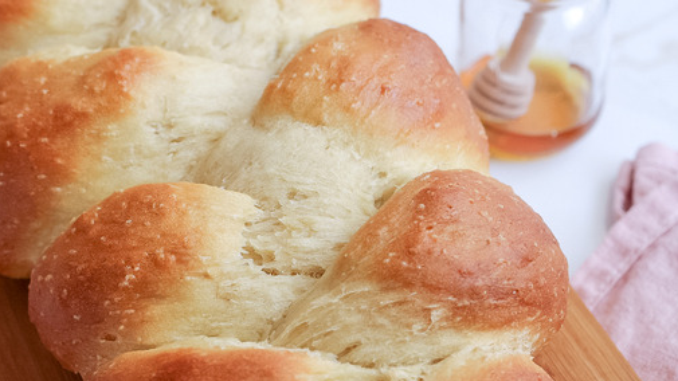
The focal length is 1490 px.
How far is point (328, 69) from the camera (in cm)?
50.4
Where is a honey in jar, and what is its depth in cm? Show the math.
Location: (544, 112)
Opposite edges: (489, 142), (591, 82)
Apparent size = √((591 - 489)² + (142 - 82)²) = 118 px
Actual size ≈ 4.8 cm
Distance = focal length × actual size / apparent size = 1490 × 4.8 / 118 = 60.6 cm
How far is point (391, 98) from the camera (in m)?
0.503
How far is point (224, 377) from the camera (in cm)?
45.2
